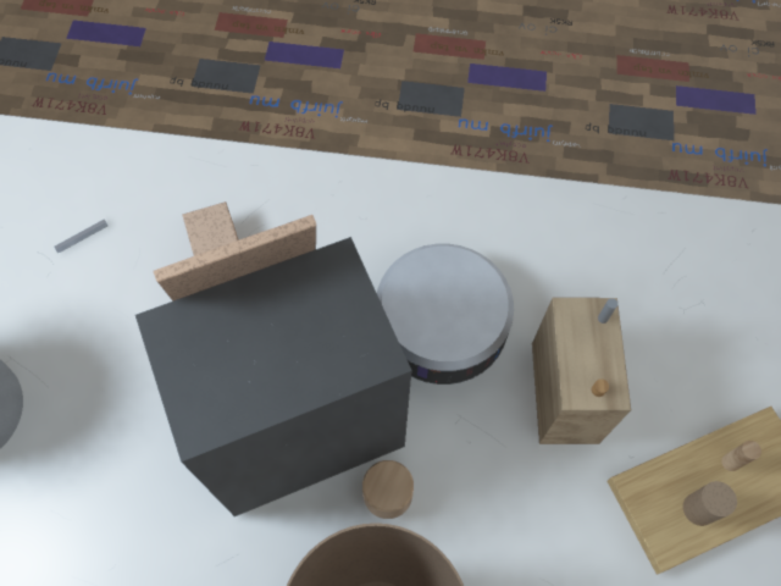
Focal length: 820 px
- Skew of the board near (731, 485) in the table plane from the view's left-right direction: 23 degrees
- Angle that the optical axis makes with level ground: 65 degrees
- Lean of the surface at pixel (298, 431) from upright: 0 degrees
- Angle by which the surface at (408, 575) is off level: 74 degrees
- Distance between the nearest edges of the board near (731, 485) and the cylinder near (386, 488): 11.6 cm
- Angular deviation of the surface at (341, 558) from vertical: 8 degrees
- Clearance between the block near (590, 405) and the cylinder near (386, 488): 8.2 cm
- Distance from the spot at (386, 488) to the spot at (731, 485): 20.2 cm
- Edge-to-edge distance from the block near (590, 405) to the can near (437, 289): 1.6 cm
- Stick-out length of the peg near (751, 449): 3.1 cm
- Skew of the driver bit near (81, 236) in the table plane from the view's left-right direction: 35 degrees
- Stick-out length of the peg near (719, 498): 3.1 cm
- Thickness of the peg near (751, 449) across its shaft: 1.1 cm
